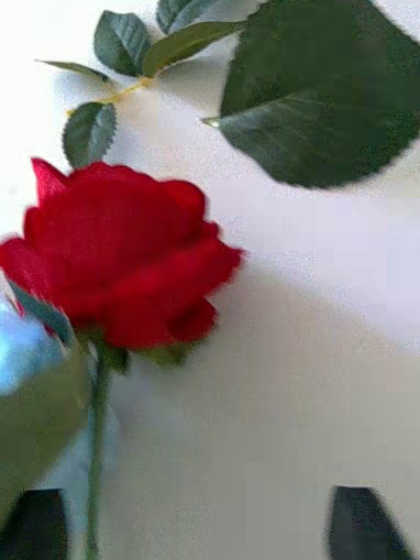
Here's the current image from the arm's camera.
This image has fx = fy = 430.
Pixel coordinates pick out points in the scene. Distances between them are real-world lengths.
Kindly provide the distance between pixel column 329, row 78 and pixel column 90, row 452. 19.1 centimeters
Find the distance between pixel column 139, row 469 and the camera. 17.8 centimeters
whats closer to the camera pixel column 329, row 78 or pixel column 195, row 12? pixel column 329, row 78
